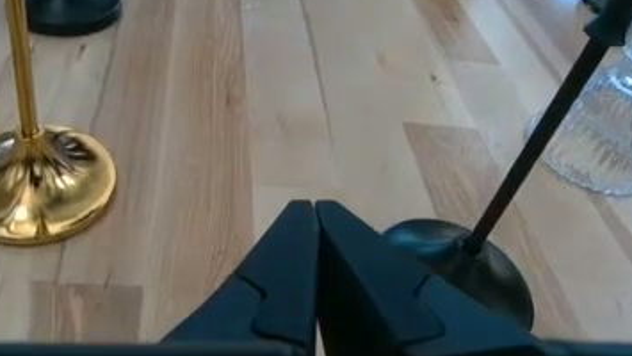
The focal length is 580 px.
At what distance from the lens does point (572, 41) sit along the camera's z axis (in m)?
0.466

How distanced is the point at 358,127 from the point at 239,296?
26.4cm

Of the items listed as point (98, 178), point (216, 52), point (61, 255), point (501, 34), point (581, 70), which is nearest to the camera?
point (581, 70)

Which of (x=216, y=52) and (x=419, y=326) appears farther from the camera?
(x=216, y=52)

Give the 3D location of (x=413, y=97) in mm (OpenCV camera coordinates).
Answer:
(60, -51, 361)

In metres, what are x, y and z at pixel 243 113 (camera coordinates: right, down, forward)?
(-0.041, -0.036, 0.315)

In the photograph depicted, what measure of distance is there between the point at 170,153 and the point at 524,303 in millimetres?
172

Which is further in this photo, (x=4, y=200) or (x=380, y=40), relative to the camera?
(x=380, y=40)

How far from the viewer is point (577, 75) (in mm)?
170

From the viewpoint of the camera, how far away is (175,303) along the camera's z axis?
223 mm

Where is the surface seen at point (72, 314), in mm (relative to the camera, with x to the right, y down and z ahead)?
(-90, 50, 209)

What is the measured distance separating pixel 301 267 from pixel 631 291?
0.833ft

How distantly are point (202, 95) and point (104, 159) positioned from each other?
0.262 feet

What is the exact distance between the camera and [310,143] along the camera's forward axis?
1.012 ft

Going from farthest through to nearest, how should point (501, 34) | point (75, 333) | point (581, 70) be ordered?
point (501, 34)
point (75, 333)
point (581, 70)

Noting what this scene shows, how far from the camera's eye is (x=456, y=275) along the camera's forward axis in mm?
241

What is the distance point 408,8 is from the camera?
45.3 cm

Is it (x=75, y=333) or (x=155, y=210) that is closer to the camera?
(x=75, y=333)

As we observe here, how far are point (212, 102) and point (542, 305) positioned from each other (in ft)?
0.623

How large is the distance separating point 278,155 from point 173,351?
0.262 meters

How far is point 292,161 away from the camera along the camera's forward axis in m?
0.296

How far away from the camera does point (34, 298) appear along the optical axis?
210 millimetres

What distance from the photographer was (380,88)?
362mm
